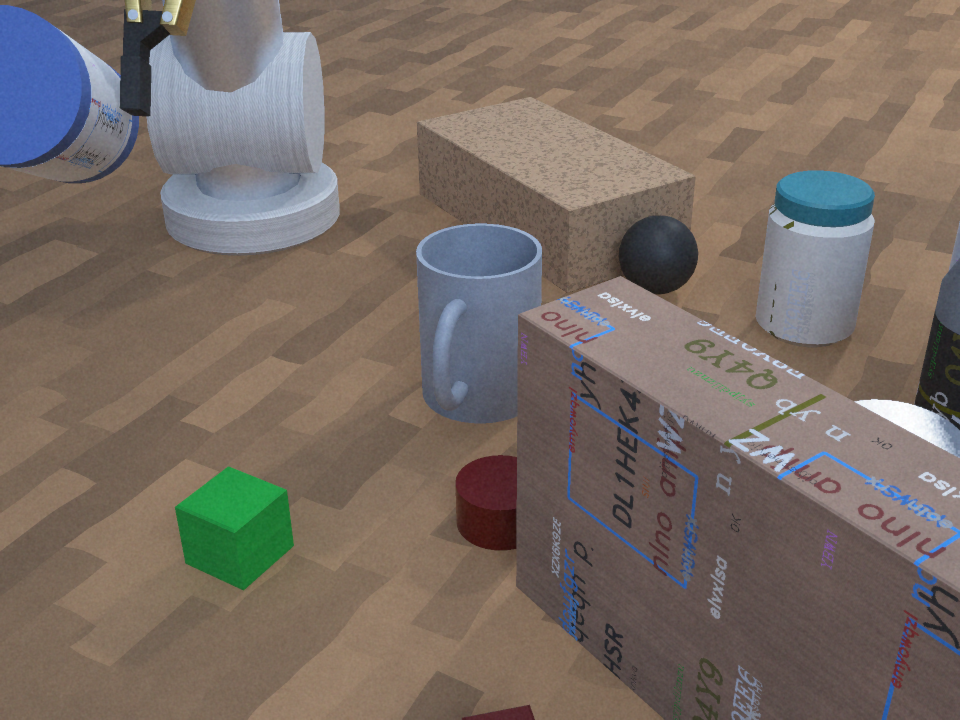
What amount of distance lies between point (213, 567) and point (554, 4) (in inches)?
45.46

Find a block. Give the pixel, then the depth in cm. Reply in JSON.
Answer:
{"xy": [235, 527], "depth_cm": 55.6}

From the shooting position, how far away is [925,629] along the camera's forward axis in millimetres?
360

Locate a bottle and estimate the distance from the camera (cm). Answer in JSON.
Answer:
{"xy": [58, 104], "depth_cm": 45.5}

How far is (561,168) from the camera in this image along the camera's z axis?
87.2 cm

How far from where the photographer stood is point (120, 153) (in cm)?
54.5

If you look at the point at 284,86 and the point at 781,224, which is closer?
the point at 781,224

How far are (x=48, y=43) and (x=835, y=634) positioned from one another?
1.213 ft

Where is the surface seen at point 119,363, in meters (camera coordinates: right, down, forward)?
(-0.240, 0.002, 0.764)

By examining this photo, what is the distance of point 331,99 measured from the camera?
48.07 inches

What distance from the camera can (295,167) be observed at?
0.89m

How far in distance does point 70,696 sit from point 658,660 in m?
0.26

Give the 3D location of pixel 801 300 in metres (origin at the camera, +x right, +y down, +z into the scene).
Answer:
(0.210, -0.039, 0.750)

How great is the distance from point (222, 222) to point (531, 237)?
0.981ft

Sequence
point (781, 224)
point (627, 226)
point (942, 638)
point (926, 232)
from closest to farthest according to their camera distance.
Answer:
point (942, 638) → point (781, 224) → point (627, 226) → point (926, 232)

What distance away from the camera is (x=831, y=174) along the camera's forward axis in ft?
2.49

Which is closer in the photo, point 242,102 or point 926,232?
point 242,102

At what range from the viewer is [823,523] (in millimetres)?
382

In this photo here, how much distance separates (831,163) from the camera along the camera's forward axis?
41.37 inches
